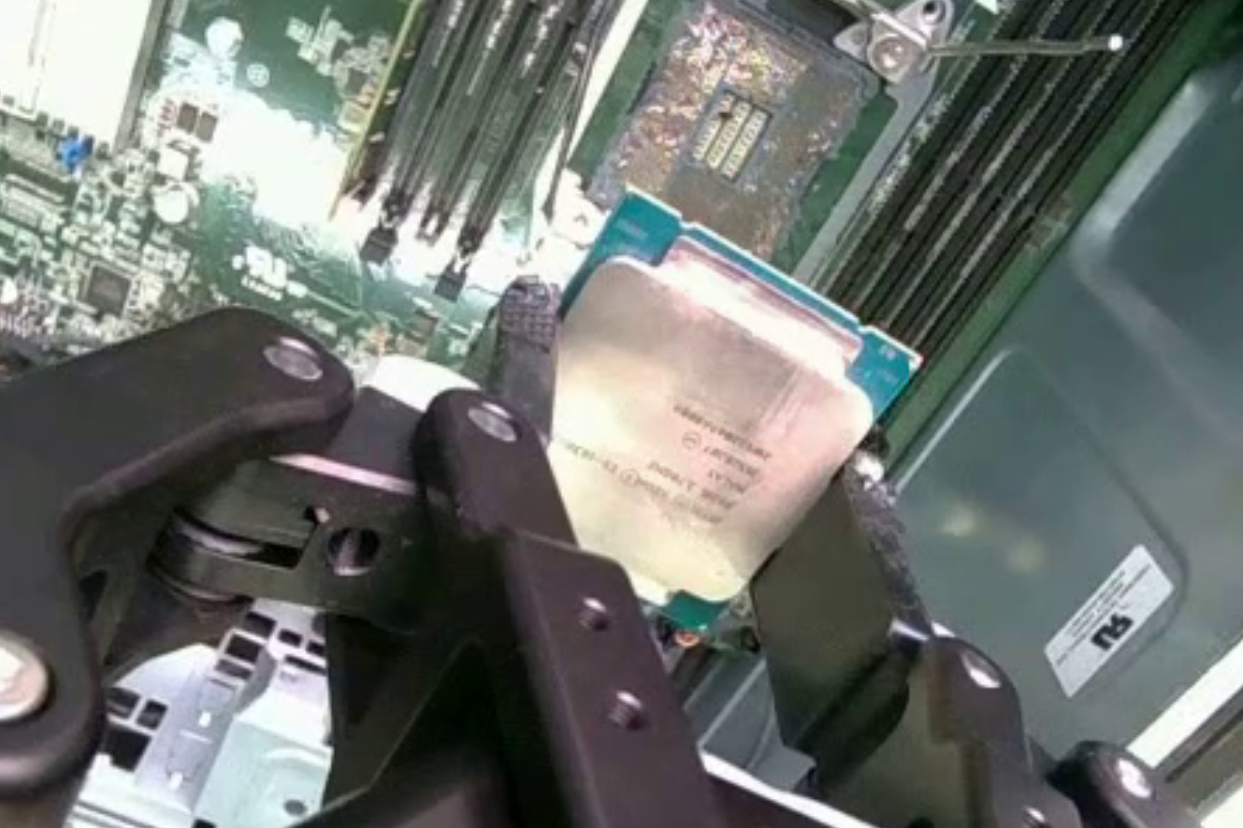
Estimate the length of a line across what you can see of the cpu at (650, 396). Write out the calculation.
True size ≈ 4.2 cm
Opposite edges: (555, 340), (818, 497)
Size in pixels = sqrt((818 - 555)^2 + (497 - 340)^2) = 306 px
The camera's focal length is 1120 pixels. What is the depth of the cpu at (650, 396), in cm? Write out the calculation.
Distance from the camera = focal length * true size / size in pixels = 1120 * 4.2 / 306 = 15.4 cm
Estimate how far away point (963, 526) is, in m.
0.283
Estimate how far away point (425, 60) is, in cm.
26.6
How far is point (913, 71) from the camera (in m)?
0.266
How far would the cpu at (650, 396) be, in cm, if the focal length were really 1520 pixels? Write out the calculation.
Distance from the camera = focal length * true size / size in pixels = 1520 * 4.2 / 306 = 20.9 cm
